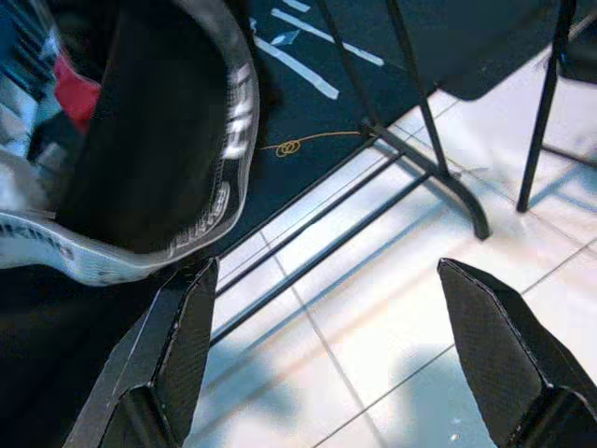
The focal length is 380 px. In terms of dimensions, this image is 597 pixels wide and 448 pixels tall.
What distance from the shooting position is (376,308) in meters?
0.842

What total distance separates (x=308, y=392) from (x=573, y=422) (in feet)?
2.673

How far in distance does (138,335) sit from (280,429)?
32.66 inches

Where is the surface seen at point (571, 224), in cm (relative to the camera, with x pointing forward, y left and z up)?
(76.2, -55.5, -1.0)

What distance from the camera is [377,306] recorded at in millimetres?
843

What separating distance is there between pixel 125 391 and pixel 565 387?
77 mm

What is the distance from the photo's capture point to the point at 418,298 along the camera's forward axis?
0.811 metres

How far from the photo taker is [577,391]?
0.070 m

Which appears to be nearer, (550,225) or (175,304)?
(175,304)

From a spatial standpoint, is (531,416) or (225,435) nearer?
(531,416)

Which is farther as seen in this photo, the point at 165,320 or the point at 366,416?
the point at 366,416

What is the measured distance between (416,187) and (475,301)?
90.5 centimetres

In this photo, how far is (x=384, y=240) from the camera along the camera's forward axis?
0.927 meters

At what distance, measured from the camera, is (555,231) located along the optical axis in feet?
2.518

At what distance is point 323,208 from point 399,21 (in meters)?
0.579

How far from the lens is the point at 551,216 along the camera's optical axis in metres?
0.789

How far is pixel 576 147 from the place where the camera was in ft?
2.771

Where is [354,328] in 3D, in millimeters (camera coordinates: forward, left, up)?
(843, -125, -242)

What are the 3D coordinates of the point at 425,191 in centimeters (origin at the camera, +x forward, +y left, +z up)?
(95.0, -32.1, 7.0)

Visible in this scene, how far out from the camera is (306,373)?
835 millimetres

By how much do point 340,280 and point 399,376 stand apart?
259mm
